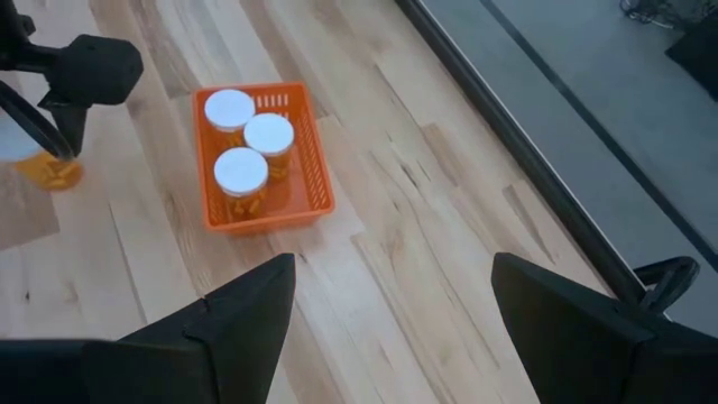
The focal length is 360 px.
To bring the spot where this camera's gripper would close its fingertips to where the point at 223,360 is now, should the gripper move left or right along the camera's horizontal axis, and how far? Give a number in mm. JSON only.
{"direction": "left", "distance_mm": 35}

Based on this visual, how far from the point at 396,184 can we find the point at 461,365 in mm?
199

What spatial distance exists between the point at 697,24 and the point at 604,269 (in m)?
2.65

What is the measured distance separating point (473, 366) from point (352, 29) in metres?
0.45

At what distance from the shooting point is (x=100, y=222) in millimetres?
340

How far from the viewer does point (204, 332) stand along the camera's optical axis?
6.0 centimetres

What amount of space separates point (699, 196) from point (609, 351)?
7.554 feet

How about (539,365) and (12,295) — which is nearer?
(539,365)

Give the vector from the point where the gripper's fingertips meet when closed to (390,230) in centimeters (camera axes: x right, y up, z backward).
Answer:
(2.3, -1.0, -28.4)

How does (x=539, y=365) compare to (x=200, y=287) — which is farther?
(x=200, y=287)

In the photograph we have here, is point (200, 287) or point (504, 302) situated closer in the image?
point (504, 302)

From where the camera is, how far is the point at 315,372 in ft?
1.05

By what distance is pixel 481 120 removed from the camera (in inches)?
19.20

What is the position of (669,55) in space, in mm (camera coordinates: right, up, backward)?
(1904, 914, -2219)

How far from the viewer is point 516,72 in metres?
1.88

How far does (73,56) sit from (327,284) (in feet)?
0.88

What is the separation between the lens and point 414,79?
497mm

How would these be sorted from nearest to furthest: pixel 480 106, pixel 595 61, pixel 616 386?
pixel 616 386 < pixel 480 106 < pixel 595 61

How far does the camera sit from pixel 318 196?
36.4 centimetres

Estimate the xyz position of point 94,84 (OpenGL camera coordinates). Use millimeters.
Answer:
(-186, 84, -253)

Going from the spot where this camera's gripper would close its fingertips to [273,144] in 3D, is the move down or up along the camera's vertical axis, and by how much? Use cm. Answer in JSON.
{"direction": "up", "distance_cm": 7.3}

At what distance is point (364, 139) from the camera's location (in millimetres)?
438

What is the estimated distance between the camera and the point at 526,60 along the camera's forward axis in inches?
76.29

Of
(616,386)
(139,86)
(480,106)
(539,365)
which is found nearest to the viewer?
(616,386)

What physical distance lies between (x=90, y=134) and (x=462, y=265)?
416 mm

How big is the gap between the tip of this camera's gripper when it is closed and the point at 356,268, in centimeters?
26.3

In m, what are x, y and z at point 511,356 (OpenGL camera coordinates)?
(0.149, -0.151, -0.358)
